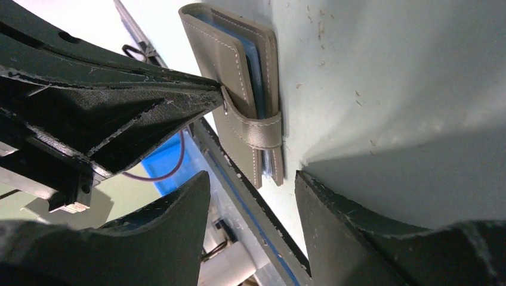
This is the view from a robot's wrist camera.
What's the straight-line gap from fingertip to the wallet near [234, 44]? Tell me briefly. Measured at the fingertips, my distance to the wallet near [234, 44] is 7.3 cm.
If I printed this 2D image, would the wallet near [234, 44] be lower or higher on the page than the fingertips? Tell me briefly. In the 2D image, the wallet near [234, 44] appears higher than the fingertips.
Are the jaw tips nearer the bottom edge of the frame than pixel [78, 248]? No.
